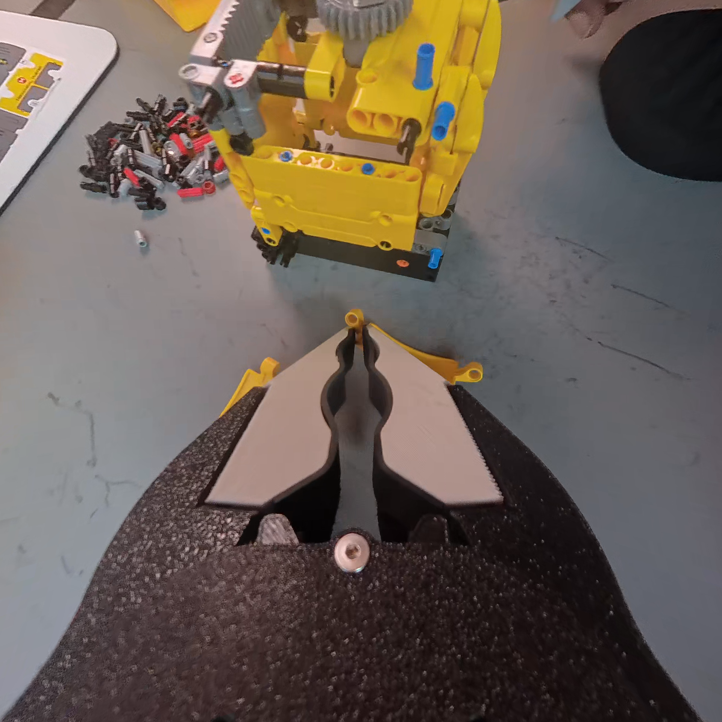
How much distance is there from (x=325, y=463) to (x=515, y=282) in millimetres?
158

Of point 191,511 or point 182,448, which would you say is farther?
point 182,448

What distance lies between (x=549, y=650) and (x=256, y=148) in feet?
0.517

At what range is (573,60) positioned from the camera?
219mm

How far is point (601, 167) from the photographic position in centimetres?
19.3

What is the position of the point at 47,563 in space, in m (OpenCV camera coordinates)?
(-0.151, 0.098, 0.146)

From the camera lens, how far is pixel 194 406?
164 millimetres

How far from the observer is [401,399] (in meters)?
0.092

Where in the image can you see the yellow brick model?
(343, 164)

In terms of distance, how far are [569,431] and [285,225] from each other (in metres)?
0.174

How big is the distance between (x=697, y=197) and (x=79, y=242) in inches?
15.29

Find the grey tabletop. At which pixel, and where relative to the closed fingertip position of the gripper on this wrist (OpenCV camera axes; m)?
(117,351), offset (-0.141, 0.009, 0.023)

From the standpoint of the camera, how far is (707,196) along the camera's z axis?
0.183 m

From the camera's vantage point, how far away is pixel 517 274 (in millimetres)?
176

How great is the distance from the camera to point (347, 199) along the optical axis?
0.123 meters

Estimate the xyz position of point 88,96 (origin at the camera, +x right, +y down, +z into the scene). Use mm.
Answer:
(-212, -205, 235)

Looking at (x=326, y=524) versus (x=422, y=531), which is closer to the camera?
(x=422, y=531)

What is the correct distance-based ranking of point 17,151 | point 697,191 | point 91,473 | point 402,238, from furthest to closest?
point 17,151, point 697,191, point 91,473, point 402,238

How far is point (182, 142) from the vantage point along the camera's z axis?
8.14 inches
